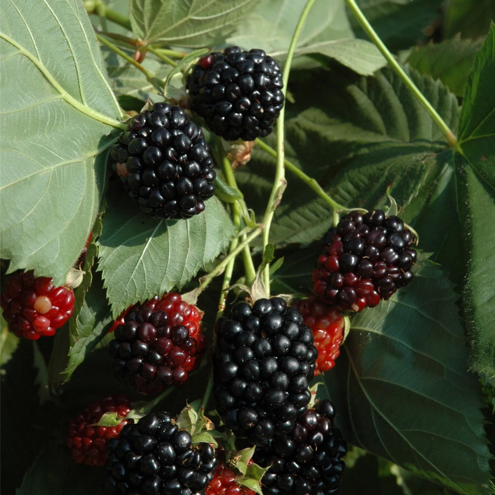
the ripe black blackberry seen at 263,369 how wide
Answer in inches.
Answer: 0.8 in
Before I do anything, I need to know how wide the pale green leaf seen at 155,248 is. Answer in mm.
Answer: 30 mm
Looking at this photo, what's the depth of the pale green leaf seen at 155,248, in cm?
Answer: 18.0 cm
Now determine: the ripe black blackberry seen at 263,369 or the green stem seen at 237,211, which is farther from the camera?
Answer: the green stem
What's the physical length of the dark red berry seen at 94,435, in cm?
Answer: 1.7 cm
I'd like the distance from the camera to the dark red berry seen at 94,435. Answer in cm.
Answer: 17.9 cm
